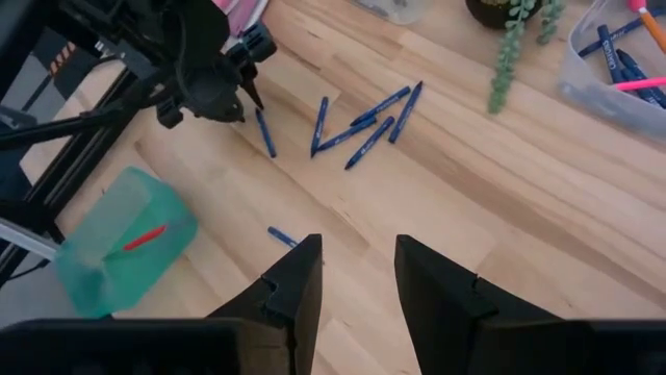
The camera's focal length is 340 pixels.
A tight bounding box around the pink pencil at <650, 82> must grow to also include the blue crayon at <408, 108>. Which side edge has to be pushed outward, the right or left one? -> left
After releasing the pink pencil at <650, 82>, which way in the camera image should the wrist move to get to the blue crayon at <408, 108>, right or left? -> left
